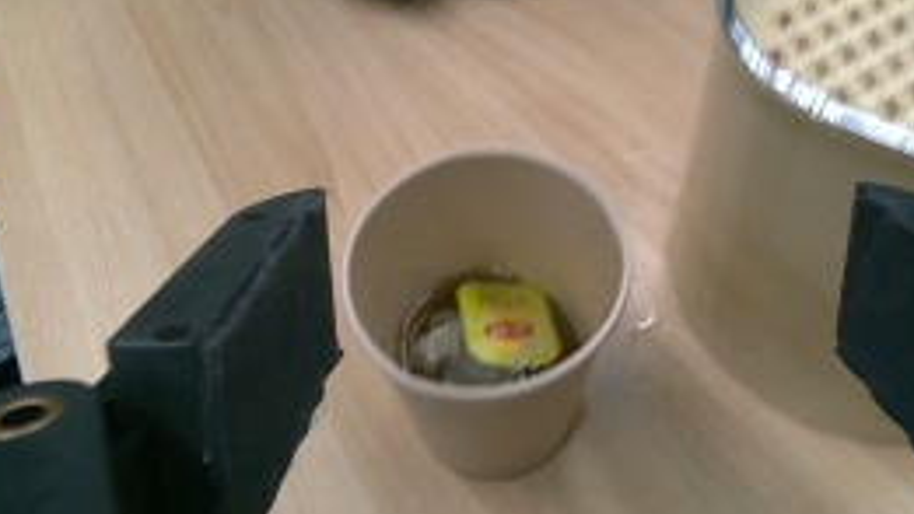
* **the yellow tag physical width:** 2.7 cm
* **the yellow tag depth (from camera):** 22.8 cm
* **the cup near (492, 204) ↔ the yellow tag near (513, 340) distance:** 4.1 cm
